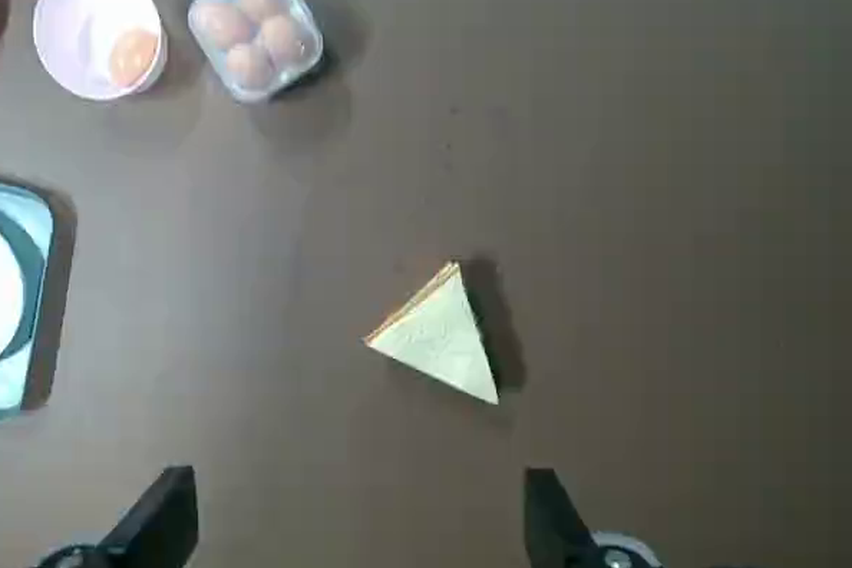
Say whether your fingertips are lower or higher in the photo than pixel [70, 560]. Higher.
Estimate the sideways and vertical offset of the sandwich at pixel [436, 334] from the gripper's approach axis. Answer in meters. 0.048 m right, 0.043 m down.
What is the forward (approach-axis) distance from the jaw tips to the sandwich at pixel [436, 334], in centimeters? ~38.3 cm.
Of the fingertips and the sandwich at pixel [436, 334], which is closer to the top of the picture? The sandwich at pixel [436, 334].
